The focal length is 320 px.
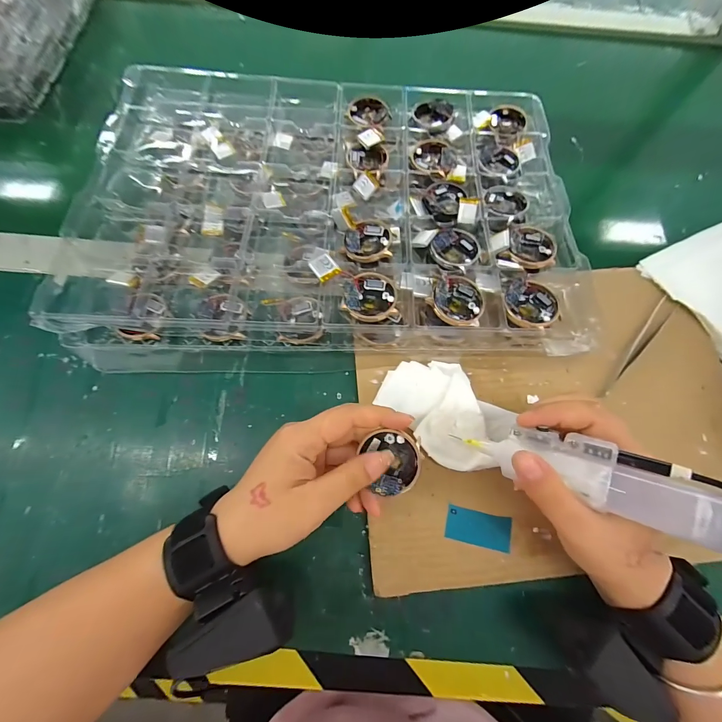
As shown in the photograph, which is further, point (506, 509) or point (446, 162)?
point (446, 162)

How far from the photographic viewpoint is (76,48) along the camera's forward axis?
16.90 inches

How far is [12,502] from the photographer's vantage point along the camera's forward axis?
9.63 inches

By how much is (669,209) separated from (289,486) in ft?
2.95

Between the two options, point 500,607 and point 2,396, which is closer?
point 500,607

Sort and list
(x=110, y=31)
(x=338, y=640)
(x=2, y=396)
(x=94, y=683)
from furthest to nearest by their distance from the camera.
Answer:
(x=110, y=31), (x=2, y=396), (x=338, y=640), (x=94, y=683)

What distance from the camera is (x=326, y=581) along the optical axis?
23.7 centimetres

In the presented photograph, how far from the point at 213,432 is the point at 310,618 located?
0.516 feet

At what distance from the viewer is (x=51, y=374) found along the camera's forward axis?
0.28 metres

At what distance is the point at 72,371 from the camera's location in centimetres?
27.6

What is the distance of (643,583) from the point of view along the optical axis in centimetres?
18.1

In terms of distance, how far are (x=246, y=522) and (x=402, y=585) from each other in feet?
0.42

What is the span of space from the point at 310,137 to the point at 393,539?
0.42m

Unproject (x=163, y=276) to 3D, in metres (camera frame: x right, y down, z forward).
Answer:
(-0.175, -0.074, 0.281)

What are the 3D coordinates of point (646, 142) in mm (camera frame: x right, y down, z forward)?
(536, -412, 597)

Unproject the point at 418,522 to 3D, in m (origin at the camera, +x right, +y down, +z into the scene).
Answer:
(0.043, 0.123, 0.242)

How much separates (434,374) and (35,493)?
327mm

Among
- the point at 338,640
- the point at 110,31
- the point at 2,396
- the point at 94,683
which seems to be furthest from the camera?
the point at 110,31

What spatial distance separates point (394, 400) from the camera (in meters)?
0.26

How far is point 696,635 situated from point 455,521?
13.6 centimetres

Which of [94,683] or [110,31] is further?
[110,31]

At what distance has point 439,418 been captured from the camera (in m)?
0.25

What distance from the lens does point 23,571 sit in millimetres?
233
